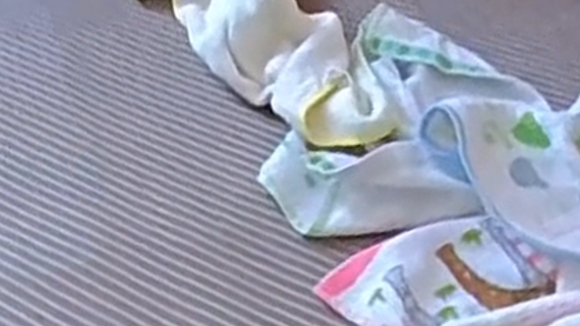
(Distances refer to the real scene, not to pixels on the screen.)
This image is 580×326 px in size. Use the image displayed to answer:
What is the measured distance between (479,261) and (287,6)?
0.279 metres

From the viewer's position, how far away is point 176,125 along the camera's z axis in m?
0.829

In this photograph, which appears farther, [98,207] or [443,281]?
[98,207]

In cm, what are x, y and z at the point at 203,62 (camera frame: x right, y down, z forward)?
(-7.5, -8.6, 87.2)

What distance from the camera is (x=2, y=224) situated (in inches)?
30.04

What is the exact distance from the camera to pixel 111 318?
0.686 meters

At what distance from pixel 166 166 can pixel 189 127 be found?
0.045 m

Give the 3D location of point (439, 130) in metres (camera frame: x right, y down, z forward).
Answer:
(0.107, -0.023, 0.732)

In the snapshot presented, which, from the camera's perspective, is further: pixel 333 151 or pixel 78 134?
pixel 78 134

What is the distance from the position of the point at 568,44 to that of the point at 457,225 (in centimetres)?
28.5

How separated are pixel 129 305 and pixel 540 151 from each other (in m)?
0.316

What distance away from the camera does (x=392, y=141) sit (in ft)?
2.444

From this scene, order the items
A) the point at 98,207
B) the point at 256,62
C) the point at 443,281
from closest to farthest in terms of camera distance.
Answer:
1. the point at 443,281
2. the point at 98,207
3. the point at 256,62

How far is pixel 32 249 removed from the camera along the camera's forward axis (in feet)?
2.431

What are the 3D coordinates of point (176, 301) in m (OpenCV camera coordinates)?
(-0.078, 0.094, 0.694)

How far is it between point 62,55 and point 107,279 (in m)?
0.277

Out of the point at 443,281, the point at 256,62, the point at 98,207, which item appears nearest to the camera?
the point at 443,281

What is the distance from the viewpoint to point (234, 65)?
0.853m

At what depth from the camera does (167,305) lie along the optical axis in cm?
69.0

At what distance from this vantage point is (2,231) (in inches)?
29.86

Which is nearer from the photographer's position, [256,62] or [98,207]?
[98,207]

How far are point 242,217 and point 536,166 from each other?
21.4cm

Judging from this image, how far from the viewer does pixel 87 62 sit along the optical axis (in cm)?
90.1
